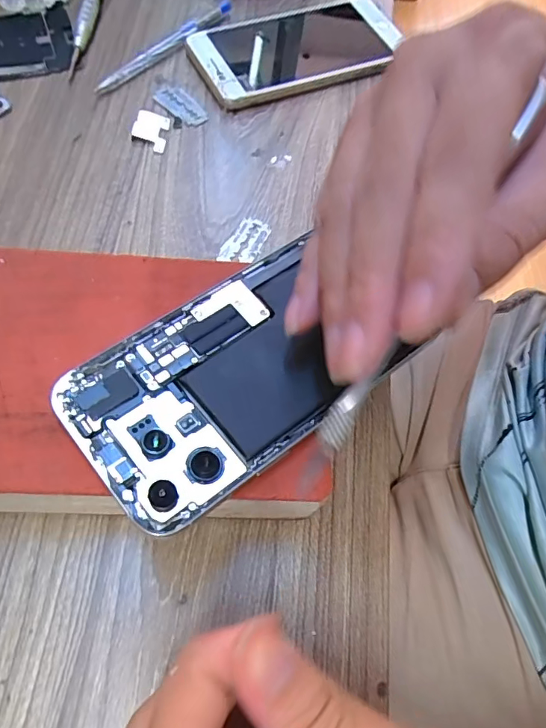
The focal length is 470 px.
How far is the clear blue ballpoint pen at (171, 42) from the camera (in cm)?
34.1
